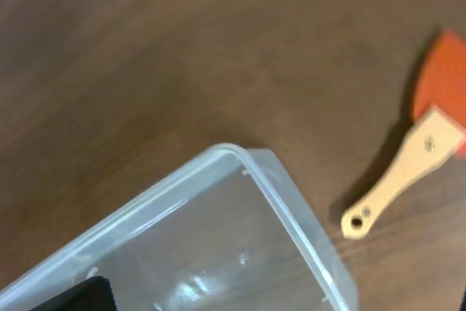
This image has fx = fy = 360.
If the beige handle gets towed away from the middle of the image, which side goes first, left or right?
Answer: right
If the beige handle were pushed to the left in the image, would it end up nearer the photo's centre?
Answer: yes
